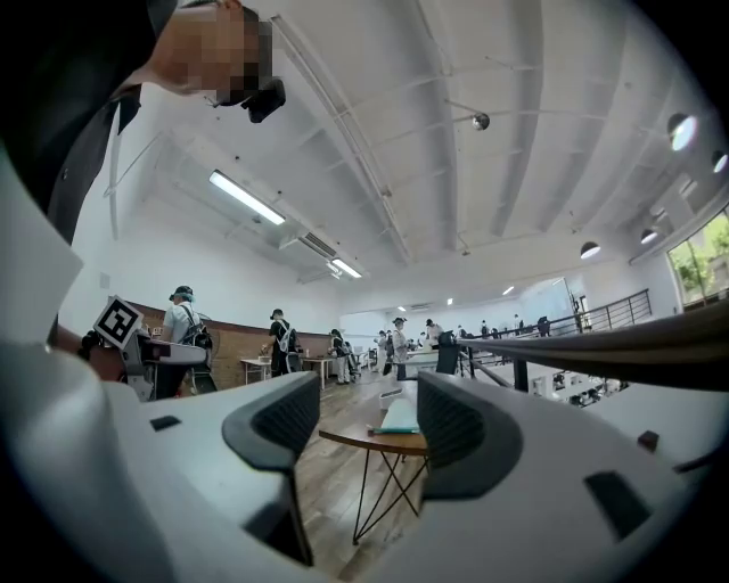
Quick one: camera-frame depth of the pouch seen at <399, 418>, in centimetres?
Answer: ~56.4 cm
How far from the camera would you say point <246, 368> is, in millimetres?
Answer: ~2801 mm
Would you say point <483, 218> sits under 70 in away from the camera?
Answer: No
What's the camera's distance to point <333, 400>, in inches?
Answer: ~113.3 in
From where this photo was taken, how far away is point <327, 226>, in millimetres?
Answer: ~3363 mm
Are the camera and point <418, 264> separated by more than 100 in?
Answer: Yes
